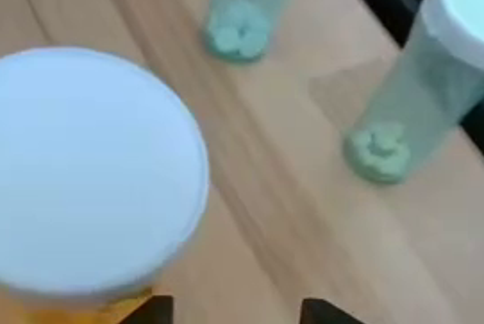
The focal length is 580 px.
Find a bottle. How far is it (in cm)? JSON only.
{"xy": [479, 31], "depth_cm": 12.9}
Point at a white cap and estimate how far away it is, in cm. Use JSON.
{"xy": [63, 165], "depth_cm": 9.1}
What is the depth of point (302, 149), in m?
0.186
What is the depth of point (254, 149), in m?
0.183
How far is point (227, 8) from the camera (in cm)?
18.1
